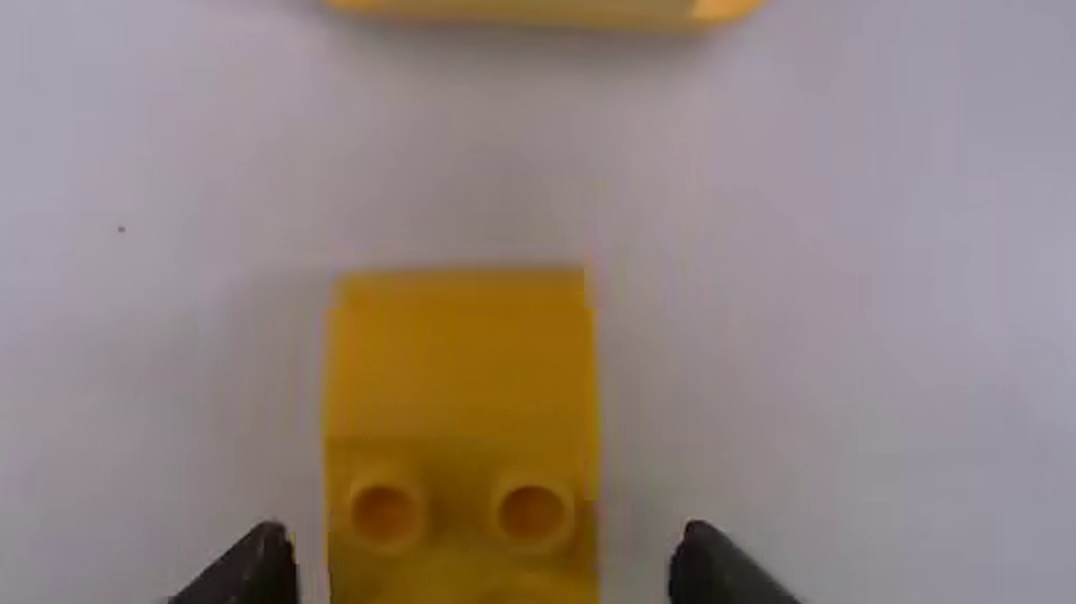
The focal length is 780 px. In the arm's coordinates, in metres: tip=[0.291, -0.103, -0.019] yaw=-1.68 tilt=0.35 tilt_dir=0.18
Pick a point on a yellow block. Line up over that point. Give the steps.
Yellow block: at (461, 379)
Spot straight below the gripper: (477, 567)
Offset right in the image ≈ -0.001 m
Offset up in the image ≈ 0.025 m
Image right, in the arm's axes = (cos(yaw), sin(yaw)) = (cos(-1.68), sin(-1.68)) = (-0.109, -0.994)
Image up, in the arm's axes = (-sin(yaw), cos(yaw)) = (0.994, -0.109)
Move = offset right · image right + offset up · image up = -0.001 · (-0.109, -0.994) + 0.025 · (0.994, -0.109) = (0.025, -0.002) m
Goal = tip + move = (0.291, -0.103) + (0.025, -0.002) = (0.316, -0.105) m
Length of the move = √(0.025² + (-0.002)²) = 0.025 m
Lined up before the move (within 0.02 m)? 0.025 ≥ 0.02, so no
